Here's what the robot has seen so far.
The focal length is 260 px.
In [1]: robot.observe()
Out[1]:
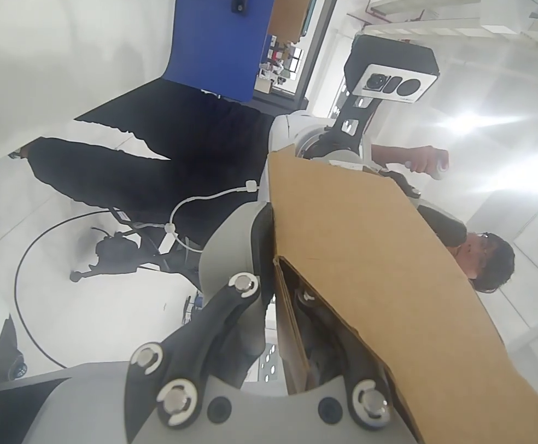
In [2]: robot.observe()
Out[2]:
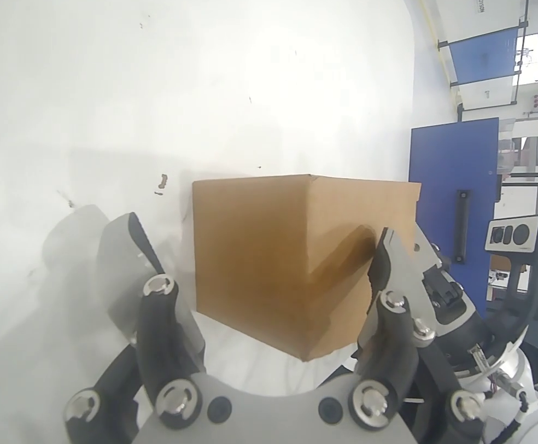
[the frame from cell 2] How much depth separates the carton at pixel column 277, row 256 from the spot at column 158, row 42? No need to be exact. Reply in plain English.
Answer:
My estimate is 1 in.
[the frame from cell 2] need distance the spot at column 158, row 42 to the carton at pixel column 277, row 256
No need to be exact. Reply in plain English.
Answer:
approx 5 in
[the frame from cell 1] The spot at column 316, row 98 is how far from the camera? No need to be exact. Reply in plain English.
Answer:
It's about 269 in away.
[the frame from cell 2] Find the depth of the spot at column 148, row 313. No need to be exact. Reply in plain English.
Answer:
It's 3 in away.
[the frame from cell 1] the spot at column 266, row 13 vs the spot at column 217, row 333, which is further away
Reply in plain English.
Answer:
I'd go with the spot at column 266, row 13.
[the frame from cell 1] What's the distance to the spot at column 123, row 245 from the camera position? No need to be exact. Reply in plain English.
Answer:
The spot at column 123, row 245 sits about 65 in away.
